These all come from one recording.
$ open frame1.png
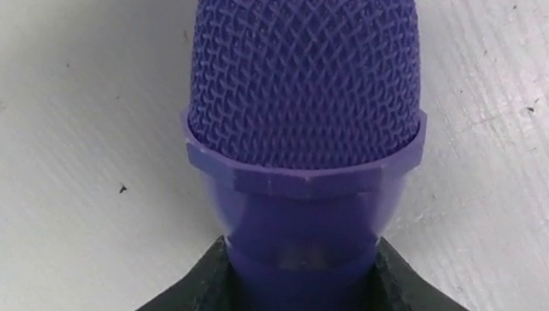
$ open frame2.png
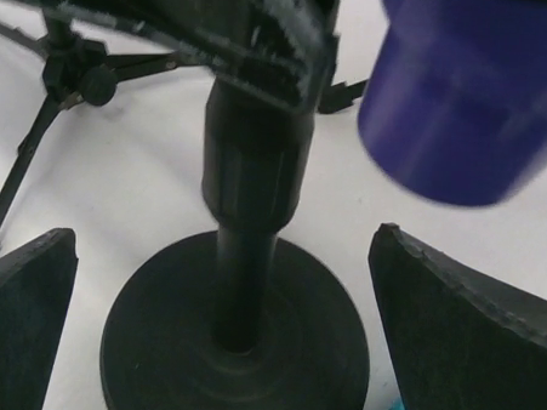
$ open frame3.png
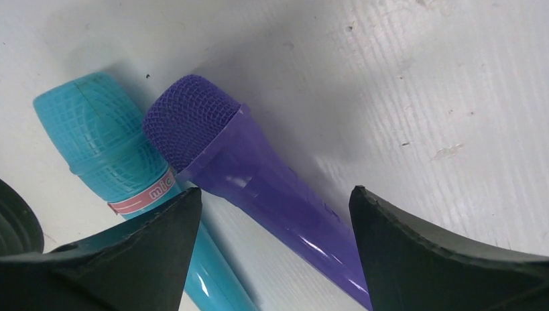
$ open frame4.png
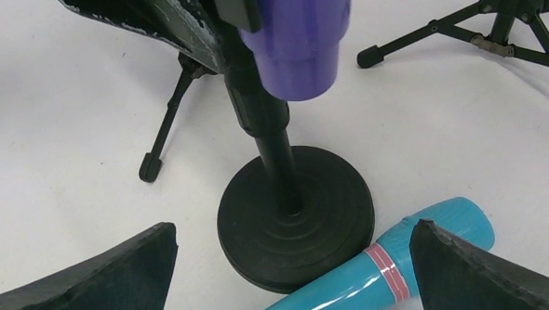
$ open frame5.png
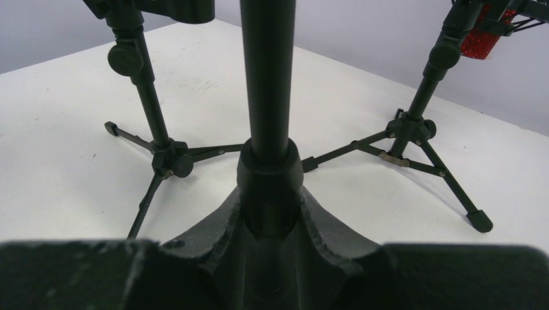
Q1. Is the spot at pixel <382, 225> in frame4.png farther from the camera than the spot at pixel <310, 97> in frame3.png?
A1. yep

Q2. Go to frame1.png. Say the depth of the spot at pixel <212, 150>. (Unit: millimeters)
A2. 97 mm

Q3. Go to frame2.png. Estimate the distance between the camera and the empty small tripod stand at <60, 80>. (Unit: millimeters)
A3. 261 mm

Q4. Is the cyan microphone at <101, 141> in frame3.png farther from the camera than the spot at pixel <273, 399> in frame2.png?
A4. nope

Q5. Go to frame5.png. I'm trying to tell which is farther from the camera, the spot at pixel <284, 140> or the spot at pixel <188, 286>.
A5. the spot at pixel <284, 140>

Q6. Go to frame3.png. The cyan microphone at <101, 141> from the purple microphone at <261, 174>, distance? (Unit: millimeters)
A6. 78 mm

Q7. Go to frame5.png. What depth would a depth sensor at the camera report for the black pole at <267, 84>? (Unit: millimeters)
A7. 71 mm

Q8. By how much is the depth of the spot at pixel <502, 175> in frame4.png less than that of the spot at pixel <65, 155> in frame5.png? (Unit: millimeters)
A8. 47 mm

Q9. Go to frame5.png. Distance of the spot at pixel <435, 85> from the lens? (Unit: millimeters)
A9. 252 mm

